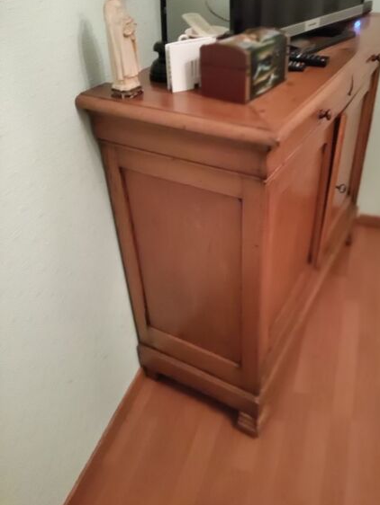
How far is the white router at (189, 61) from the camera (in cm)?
93.6
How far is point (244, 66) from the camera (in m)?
0.858
